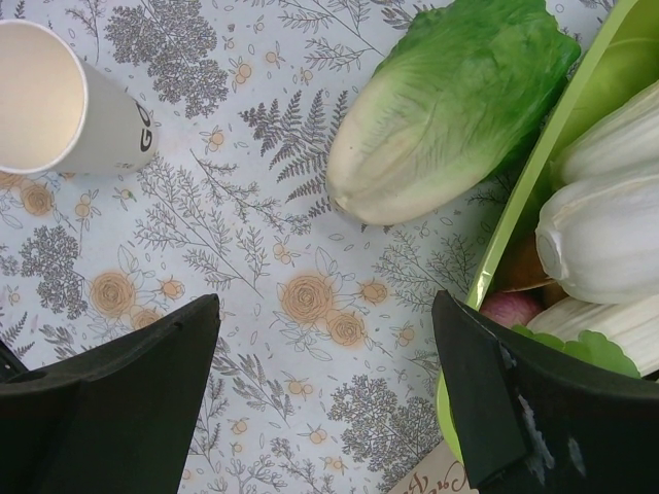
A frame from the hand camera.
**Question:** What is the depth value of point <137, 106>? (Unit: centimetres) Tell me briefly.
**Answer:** Looks like 30.8 centimeters.

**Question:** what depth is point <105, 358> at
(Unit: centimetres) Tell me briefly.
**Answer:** Estimated at 8.6 centimeters.

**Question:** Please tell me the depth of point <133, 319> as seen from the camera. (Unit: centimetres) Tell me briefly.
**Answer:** Close to 35.2 centimeters.

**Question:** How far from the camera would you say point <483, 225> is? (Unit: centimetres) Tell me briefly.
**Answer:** Close to 32.8 centimeters.

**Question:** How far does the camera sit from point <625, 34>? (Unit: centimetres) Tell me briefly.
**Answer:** I'd say 28.6 centimeters.

